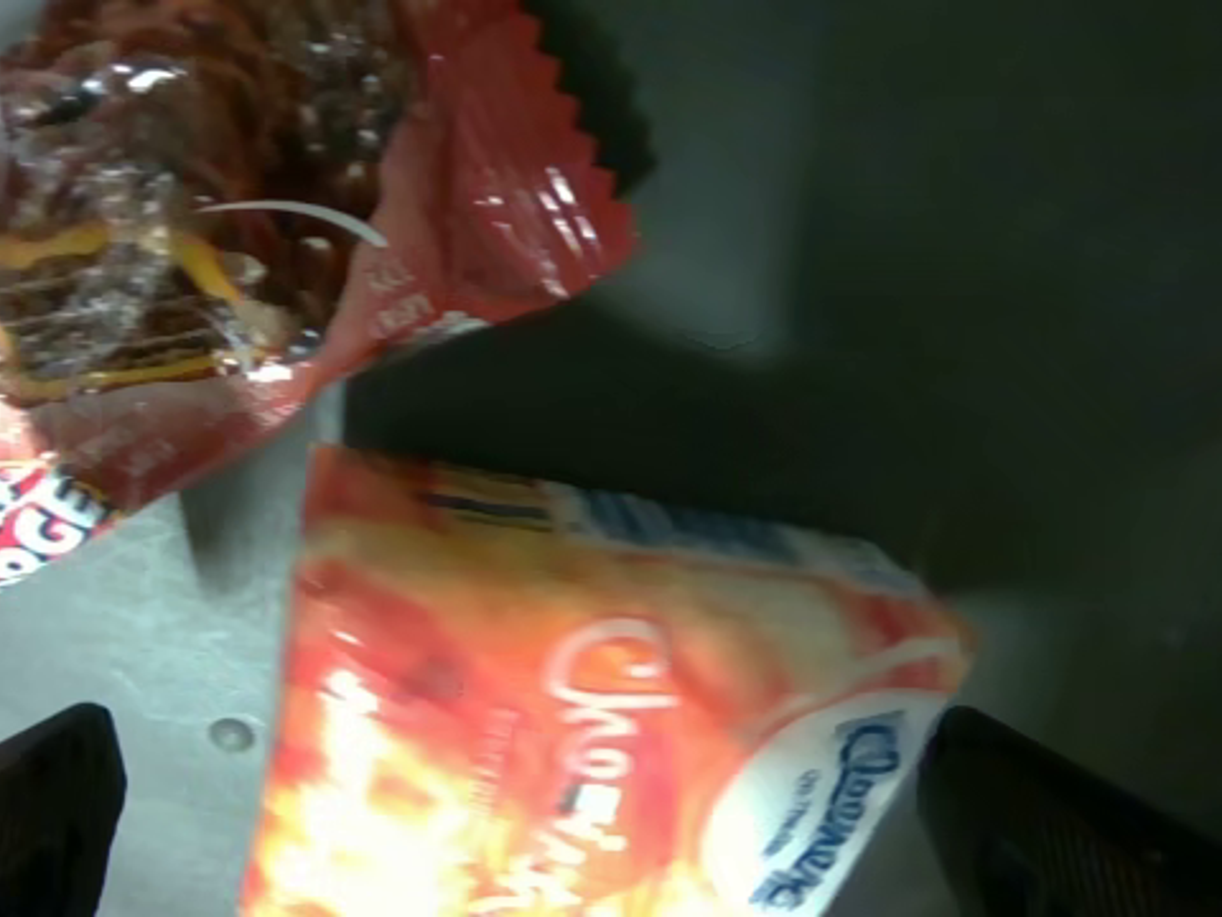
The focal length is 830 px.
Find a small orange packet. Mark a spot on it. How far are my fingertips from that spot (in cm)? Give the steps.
Where the fingertips would meet: at (507, 753), depth ≈ 9.5 cm
Small orange packet: at (619, 686), depth ≈ 8.2 cm
Ahead = object depth − fingertip depth = 8.2 − 9.5 = -1.3 cm
Right of the fingertips ≈ 1.1 cm
Down from the fingertips ≈ -1.1 cm
Distance = √(ahead² + right² + down²) = √((-1.3)² + 1.1² + (-1.1)²) = 2.0 cm
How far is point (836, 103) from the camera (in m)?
0.09
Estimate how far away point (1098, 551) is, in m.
0.11
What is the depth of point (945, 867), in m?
0.09
